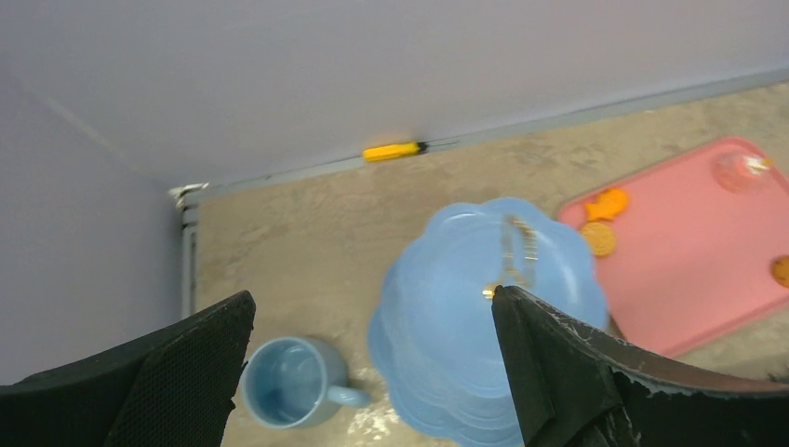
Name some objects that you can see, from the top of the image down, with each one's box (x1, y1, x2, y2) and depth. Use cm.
- pink tray: [558, 138, 789, 357], 50.4 cm
- yellow screwdriver: [362, 141, 459, 162], 61.2 cm
- clear plastic cup: [712, 151, 770, 194], 51.8 cm
- orange fish toy: [584, 188, 629, 222], 53.1 cm
- gold chain: [483, 215, 538, 300], 31.8 cm
- round yellow cracker: [580, 222, 617, 257], 51.9 cm
- blue mug: [241, 337, 370, 429], 48.1 cm

